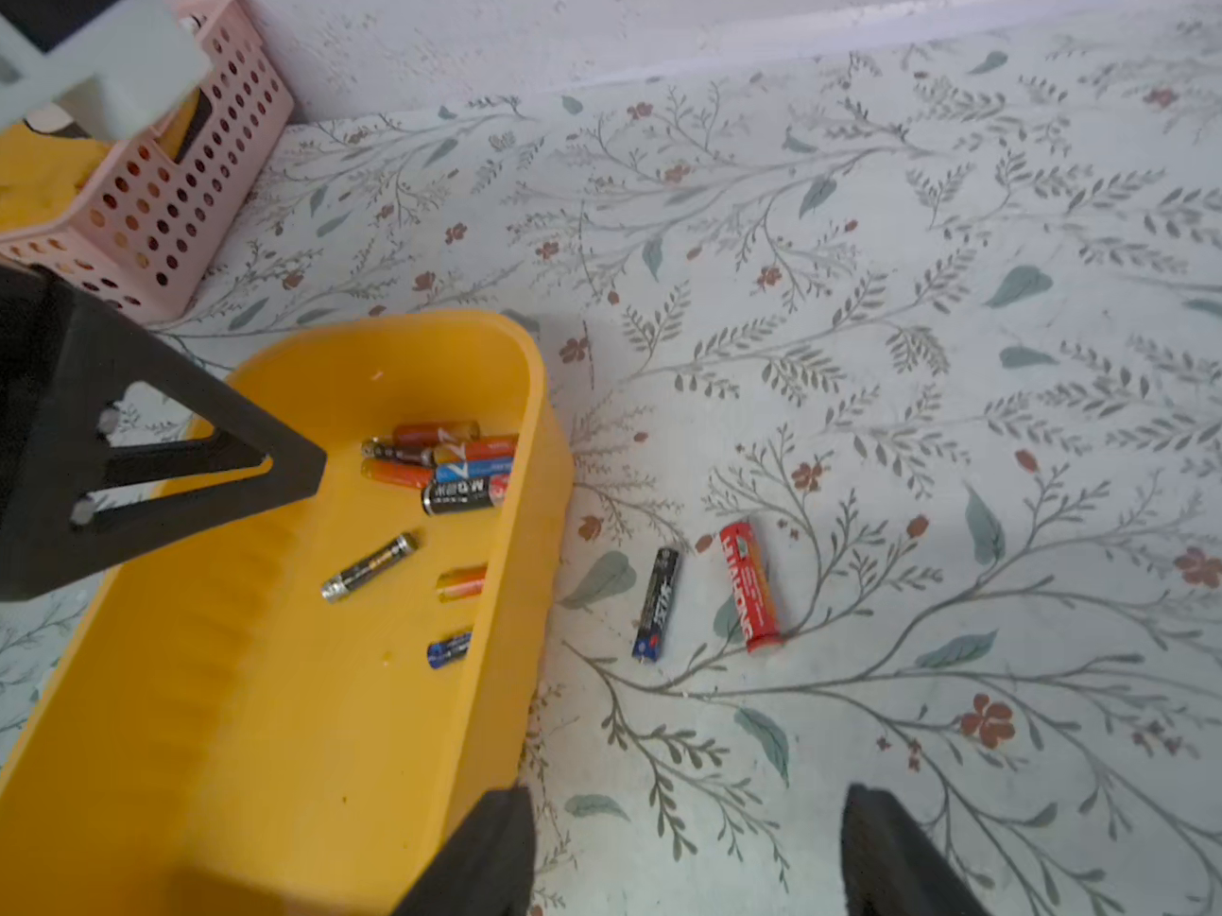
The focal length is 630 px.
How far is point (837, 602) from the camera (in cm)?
24.0
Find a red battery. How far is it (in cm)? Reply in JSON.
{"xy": [749, 583], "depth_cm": 23.9}
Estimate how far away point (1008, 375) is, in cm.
27.1
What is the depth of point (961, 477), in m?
0.254
